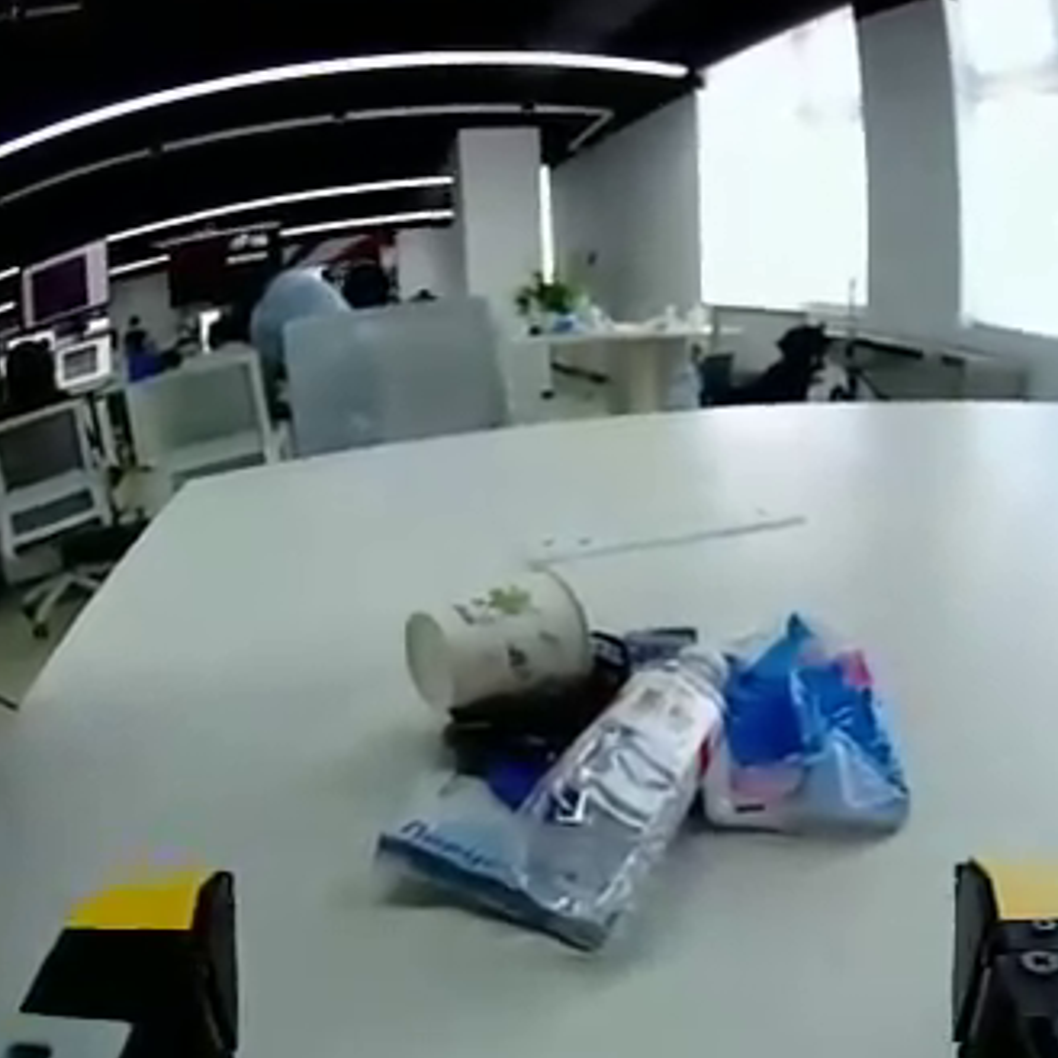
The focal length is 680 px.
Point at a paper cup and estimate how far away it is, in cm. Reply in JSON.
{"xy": [503, 641], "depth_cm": 33.6}
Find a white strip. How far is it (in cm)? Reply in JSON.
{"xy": [426, 56], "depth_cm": 309.1}
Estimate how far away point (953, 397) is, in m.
2.25
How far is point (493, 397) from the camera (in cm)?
136.9
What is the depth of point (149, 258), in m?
4.63
